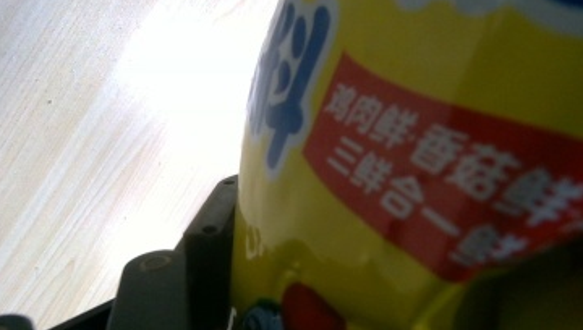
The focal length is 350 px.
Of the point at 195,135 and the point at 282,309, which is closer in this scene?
the point at 282,309

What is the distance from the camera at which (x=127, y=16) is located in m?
0.194

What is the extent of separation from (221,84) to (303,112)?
190mm

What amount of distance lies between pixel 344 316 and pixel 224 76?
0.206 meters

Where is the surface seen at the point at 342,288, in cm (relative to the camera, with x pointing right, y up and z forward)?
(0.9, -2.1, 6.0)

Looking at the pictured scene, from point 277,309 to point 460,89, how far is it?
0.052 m

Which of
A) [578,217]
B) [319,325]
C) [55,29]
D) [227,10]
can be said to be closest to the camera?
[578,217]

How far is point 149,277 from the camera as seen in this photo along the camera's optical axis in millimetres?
77

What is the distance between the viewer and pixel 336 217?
60 millimetres

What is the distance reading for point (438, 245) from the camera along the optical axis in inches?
2.00

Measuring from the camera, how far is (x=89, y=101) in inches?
8.01

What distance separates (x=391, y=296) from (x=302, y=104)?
0.036 meters

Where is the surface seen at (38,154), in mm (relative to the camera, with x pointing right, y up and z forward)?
(-136, 6, 194)

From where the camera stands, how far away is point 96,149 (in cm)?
21.7

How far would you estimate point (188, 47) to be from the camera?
8.87 inches

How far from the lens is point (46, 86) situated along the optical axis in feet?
0.578

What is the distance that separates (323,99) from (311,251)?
27 mm

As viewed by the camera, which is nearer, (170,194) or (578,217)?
(578,217)

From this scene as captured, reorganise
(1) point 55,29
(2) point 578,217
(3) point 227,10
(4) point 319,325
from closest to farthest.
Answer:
(2) point 578,217
(4) point 319,325
(1) point 55,29
(3) point 227,10

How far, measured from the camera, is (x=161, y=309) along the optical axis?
2.69 inches

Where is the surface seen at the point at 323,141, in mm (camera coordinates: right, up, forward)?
(6, 4, 61)

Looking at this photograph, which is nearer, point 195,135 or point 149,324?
point 149,324
